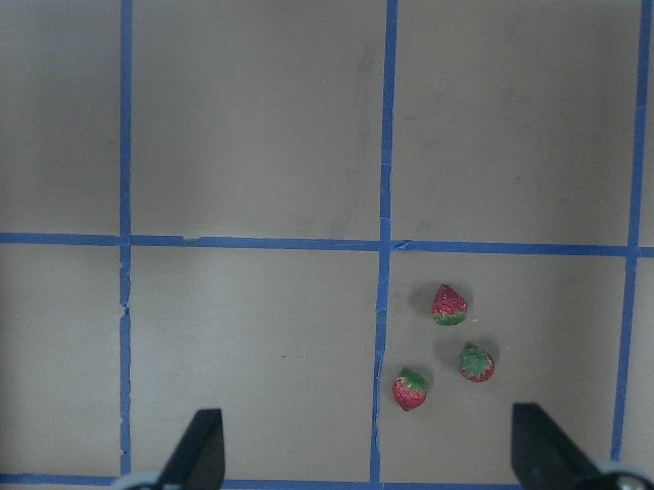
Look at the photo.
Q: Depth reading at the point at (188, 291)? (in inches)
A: 18 inches
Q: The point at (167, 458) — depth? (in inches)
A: 18 inches
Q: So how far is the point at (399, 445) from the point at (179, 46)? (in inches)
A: 17 inches
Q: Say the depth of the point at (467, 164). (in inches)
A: 17 inches
